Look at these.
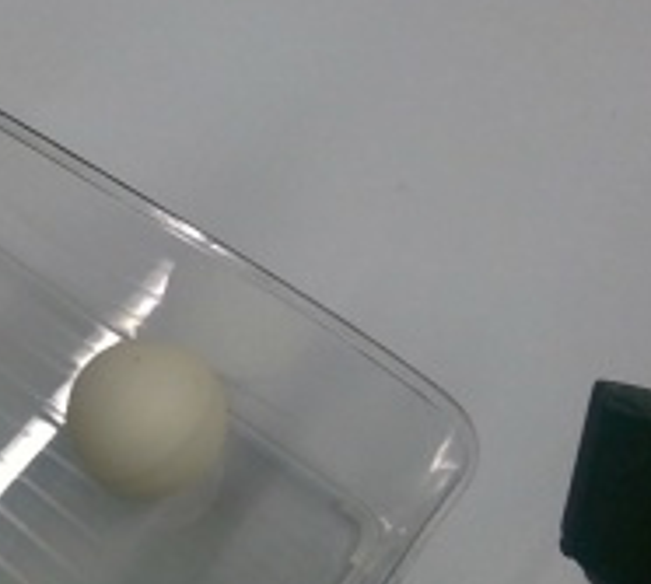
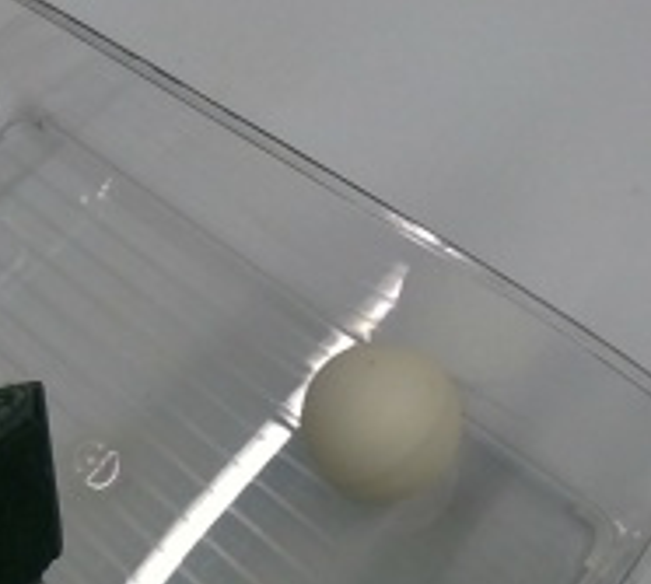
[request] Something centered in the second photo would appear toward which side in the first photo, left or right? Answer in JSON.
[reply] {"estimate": "left"}
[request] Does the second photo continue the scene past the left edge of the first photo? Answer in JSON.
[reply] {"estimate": "yes"}
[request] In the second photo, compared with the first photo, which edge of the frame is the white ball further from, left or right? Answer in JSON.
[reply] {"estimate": "left"}
